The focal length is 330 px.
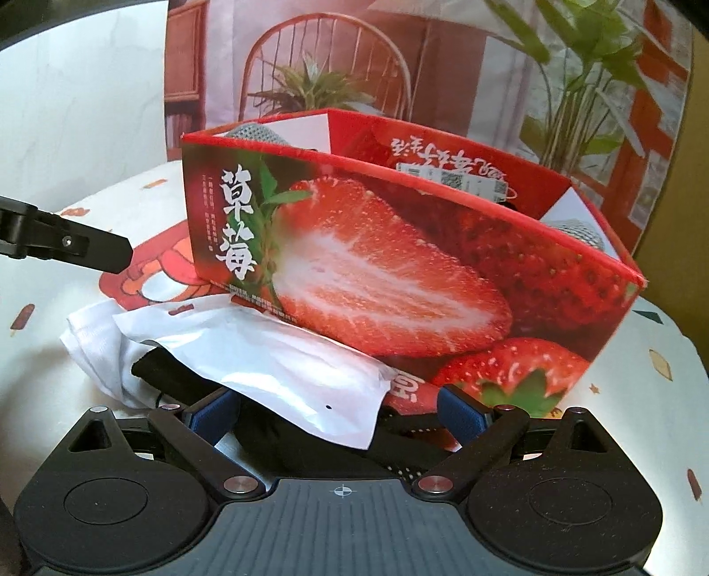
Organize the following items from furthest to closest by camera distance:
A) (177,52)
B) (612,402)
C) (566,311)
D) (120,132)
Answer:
(120,132) → (177,52) → (612,402) → (566,311)

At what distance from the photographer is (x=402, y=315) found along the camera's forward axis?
0.641 feet

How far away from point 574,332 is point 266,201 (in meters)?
0.194

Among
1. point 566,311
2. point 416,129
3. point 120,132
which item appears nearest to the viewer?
point 566,311

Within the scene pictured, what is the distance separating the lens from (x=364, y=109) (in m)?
0.562

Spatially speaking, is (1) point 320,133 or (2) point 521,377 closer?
(2) point 521,377

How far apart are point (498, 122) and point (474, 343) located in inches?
19.46

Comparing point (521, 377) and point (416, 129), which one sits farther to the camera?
point (416, 129)

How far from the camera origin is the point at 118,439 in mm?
63

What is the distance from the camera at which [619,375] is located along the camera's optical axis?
0.780 feet

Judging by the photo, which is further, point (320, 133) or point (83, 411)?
point (320, 133)

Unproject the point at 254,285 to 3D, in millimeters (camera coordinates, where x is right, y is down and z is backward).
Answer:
(-65, -18, -245)

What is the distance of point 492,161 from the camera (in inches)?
11.98

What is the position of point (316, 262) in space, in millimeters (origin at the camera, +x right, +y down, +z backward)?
(-15, -29, -204)

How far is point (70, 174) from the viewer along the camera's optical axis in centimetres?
79.3

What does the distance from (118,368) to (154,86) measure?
1131mm

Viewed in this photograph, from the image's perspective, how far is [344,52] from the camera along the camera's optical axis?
0.502m

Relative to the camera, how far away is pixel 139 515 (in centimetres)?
4.2

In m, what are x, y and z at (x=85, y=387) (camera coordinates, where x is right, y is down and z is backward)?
(-0.178, 0.054, -0.176)

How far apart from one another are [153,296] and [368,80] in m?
0.547

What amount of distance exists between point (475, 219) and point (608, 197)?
52.7 centimetres

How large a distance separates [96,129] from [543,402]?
131.7cm

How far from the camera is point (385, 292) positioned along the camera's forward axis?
19.1 cm
